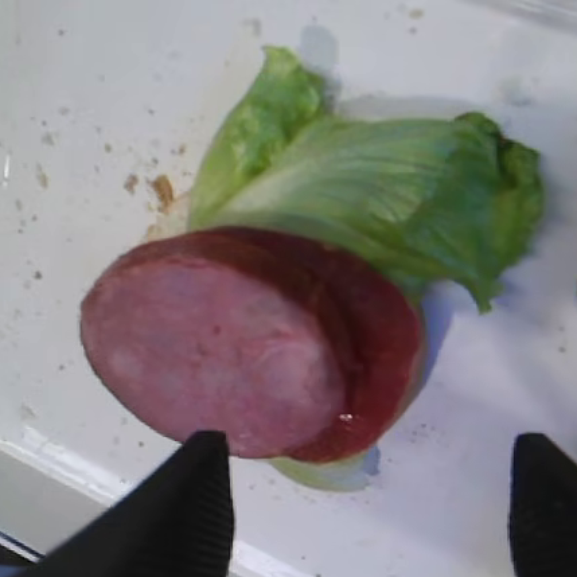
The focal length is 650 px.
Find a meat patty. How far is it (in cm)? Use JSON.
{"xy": [209, 332], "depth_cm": 14.6}
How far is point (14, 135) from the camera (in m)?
0.210
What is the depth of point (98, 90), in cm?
19.6
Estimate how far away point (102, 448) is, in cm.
23.9
